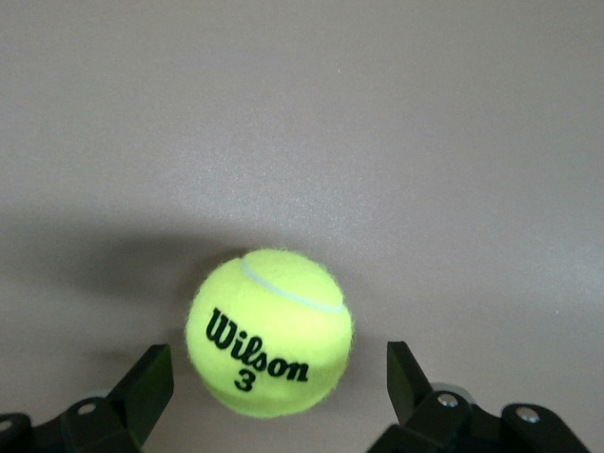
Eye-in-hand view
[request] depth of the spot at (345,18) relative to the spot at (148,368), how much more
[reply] 6 cm farther.
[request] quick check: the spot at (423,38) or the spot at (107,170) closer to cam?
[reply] That would be the spot at (107,170).
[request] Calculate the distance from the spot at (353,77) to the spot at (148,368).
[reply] 17 cm or so.
